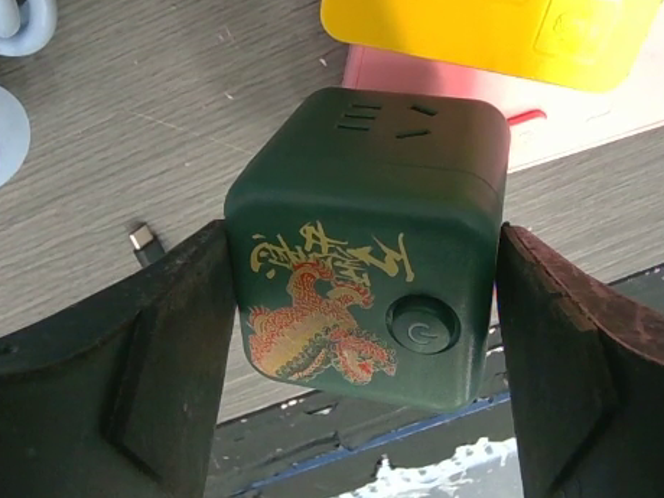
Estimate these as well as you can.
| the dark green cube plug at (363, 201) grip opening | 5.4 centimeters. |
